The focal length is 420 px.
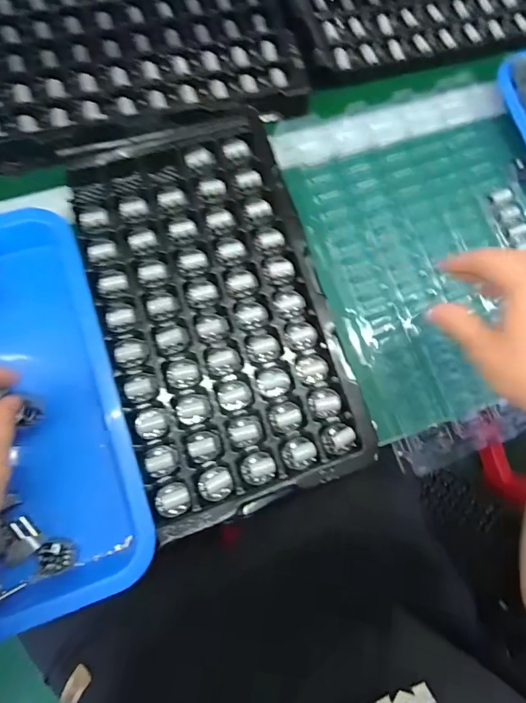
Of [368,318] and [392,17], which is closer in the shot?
[368,318]

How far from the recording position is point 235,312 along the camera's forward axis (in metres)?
0.39

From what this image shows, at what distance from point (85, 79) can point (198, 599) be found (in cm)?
55.3

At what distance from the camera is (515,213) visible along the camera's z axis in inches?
16.27

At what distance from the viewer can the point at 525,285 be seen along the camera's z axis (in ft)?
0.87

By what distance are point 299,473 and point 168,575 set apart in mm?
248

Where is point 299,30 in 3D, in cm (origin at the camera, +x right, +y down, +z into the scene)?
(4.1, -35.0, 43.9)

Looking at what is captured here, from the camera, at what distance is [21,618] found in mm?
339

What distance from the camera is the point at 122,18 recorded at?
0.45 metres

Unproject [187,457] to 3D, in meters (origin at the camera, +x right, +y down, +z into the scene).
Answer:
(-0.062, 0.087, 0.364)

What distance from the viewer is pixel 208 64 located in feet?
1.46

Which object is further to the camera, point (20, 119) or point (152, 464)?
point (20, 119)

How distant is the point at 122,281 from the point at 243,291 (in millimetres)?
111

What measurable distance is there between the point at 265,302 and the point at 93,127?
0.836 feet

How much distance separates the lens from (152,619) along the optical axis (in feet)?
1.48

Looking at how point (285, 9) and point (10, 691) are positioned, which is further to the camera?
point (10, 691)

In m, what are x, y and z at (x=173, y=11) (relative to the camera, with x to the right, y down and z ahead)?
(-0.097, -0.379, 0.457)

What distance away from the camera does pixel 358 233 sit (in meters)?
0.42

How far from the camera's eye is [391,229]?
418mm

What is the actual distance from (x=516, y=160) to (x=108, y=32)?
462 mm

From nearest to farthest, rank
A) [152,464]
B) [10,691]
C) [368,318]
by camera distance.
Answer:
[152,464]
[368,318]
[10,691]

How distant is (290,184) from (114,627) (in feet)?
1.63

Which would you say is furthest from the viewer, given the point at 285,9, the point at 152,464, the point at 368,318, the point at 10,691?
the point at 10,691
